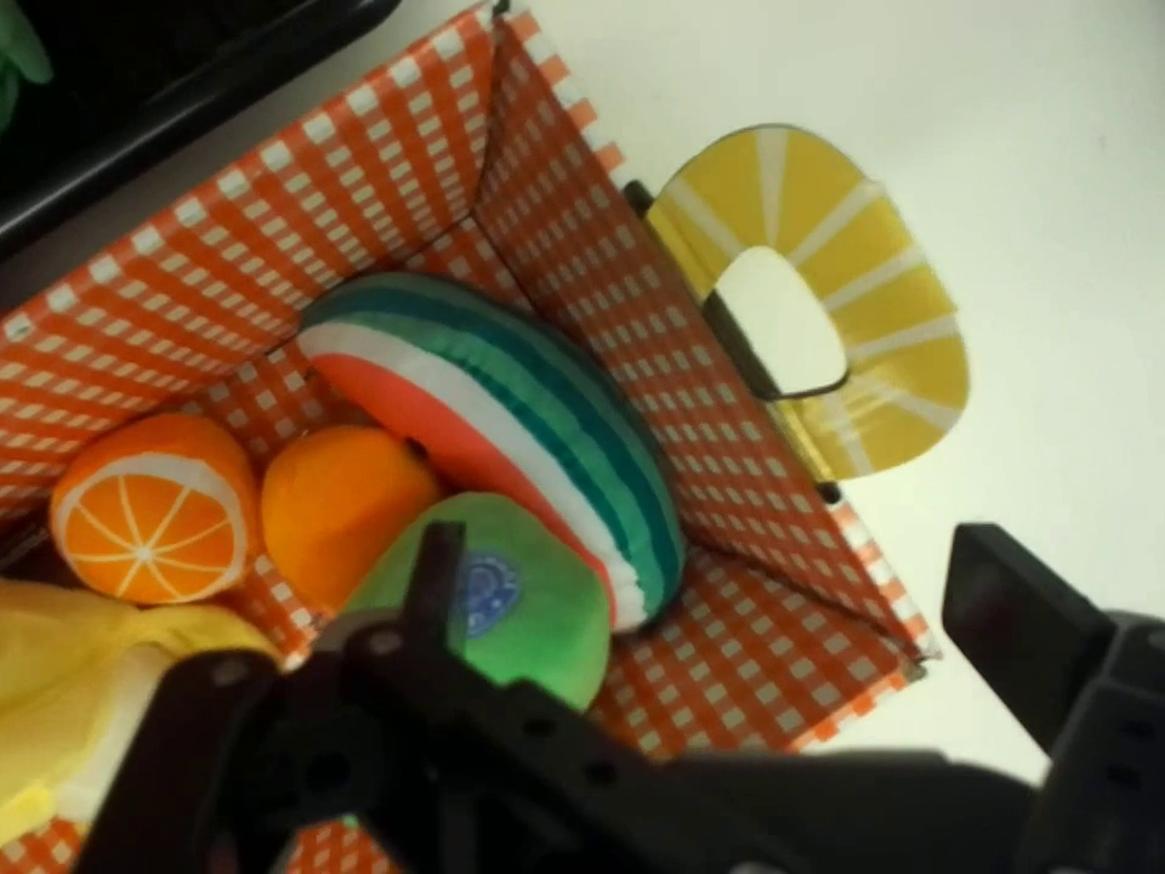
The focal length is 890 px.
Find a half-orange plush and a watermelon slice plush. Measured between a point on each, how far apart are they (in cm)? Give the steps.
Half-orange plush: at (154, 515), depth ≈ 23.4 cm
Watermelon slice plush: at (527, 426), depth ≈ 21.8 cm
Gap in the image plane ≈ 10.0 cm
Depth gap = 23.4 - 21.8 = 1.6 cm
Total distance = sqrt(gap in the image plane^2 + depth gap^2) = sqrt(10.0^2 + 1.6^2) = 10.1 cm
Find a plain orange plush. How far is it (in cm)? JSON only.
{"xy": [350, 503], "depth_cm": 23.1}
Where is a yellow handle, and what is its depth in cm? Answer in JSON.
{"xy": [890, 317], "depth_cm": 18.4}
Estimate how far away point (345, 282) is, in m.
0.251
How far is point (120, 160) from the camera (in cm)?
24.3
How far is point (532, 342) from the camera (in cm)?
22.9
